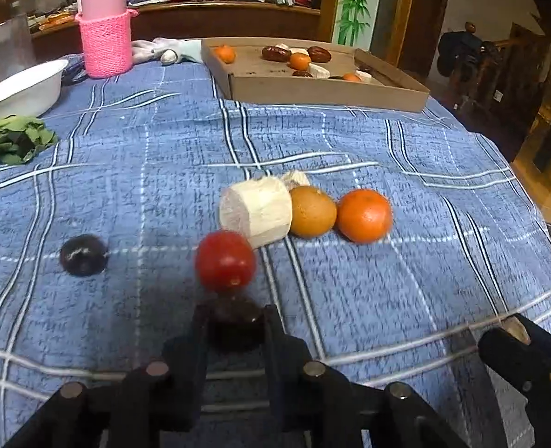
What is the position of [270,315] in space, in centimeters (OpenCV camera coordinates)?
(-0.1, 3.6, 11.0)

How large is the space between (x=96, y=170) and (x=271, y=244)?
12.6 centimetres

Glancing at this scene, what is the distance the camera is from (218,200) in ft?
0.581

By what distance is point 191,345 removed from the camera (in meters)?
0.086

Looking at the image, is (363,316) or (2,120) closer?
(363,316)

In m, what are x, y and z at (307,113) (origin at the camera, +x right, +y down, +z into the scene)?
(0.031, -0.101, 0.247)

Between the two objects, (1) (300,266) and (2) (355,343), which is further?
(1) (300,266)

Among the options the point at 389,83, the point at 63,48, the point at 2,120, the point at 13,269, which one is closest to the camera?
the point at 13,269

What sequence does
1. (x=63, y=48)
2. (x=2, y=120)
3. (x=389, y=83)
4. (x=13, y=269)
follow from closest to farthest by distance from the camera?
(x=13, y=269)
(x=2, y=120)
(x=389, y=83)
(x=63, y=48)

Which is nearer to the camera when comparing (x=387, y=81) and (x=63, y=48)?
(x=387, y=81)

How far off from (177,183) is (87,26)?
331 mm

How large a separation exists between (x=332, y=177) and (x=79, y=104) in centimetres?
30.2

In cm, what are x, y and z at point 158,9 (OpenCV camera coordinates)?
(-28.7, -59.4, 56.7)

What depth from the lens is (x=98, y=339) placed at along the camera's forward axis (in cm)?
10.7

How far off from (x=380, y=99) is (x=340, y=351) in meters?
0.322

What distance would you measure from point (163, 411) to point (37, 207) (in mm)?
177

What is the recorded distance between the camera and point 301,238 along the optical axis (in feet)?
0.555

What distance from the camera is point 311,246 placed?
0.166m

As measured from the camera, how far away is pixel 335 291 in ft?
0.484

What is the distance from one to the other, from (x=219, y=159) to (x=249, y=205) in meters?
0.085

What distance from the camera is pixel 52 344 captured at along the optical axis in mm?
98

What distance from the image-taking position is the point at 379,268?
0.162m

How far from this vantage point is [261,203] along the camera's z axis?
0.142 meters
